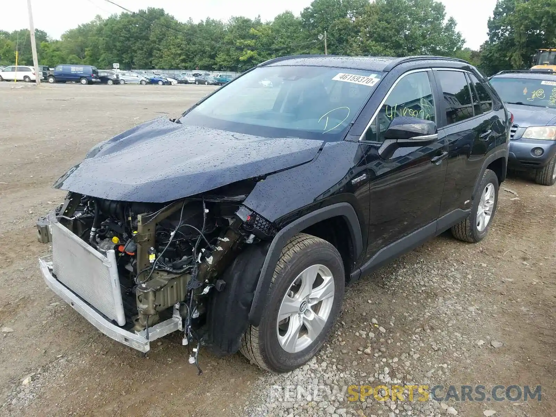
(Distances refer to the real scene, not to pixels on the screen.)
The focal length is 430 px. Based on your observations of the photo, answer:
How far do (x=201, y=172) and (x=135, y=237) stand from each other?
0.47 meters

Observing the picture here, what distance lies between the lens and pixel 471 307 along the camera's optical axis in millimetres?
3576

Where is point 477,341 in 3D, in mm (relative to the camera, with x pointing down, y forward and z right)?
(968, 3117, 1454)

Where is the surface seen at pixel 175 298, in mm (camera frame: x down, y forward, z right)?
(474, 2258, -540)

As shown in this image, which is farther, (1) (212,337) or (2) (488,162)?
(2) (488,162)

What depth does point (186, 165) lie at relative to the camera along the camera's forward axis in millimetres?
2348

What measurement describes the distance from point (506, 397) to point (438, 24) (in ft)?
229

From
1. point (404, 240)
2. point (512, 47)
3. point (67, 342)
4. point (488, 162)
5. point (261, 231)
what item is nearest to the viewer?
point (261, 231)

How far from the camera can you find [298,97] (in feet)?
11.0

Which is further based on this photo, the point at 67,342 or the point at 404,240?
the point at 404,240

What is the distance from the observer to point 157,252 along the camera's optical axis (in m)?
2.28

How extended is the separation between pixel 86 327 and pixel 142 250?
1.24m

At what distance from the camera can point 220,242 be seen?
227cm

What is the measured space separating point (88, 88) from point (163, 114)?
2026 cm

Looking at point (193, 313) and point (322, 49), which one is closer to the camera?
point (193, 313)

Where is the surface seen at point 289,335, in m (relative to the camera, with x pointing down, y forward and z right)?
(0.78, 2.62, 0.07)

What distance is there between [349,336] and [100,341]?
5.69 ft

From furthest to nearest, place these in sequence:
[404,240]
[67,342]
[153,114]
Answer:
[153,114] > [404,240] > [67,342]

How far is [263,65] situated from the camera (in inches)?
161

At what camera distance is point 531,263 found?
4445 millimetres

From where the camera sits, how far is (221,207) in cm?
235

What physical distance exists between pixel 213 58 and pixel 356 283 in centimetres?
8027

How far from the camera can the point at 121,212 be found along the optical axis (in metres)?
2.43
